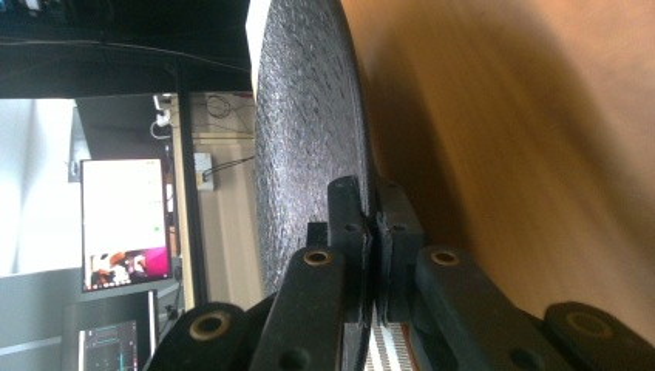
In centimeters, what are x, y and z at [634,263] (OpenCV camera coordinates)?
(7.9, 2.0, 8.6)

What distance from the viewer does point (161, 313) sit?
174.6 cm

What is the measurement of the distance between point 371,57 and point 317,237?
0.136 meters

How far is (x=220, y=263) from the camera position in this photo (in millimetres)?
1347

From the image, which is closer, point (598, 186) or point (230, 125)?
point (598, 186)

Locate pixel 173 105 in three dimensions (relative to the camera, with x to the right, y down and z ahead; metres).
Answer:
(-0.735, -0.375, 1.585)

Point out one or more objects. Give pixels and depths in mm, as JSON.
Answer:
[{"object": "tray", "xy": [309, 122], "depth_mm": 190}, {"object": "plate", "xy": [306, 146], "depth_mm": 196}]

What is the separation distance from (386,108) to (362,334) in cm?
13.1

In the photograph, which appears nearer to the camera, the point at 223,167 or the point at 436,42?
the point at 436,42

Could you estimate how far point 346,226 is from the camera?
3.23 inches

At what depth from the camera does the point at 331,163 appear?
167mm

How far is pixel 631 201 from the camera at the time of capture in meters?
0.086

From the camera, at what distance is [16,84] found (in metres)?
1.039

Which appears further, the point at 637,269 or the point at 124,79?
the point at 124,79

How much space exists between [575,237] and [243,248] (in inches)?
55.24

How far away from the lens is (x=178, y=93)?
1.245 m

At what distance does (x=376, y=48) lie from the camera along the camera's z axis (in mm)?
190

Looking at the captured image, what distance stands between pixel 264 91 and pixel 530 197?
0.650 feet
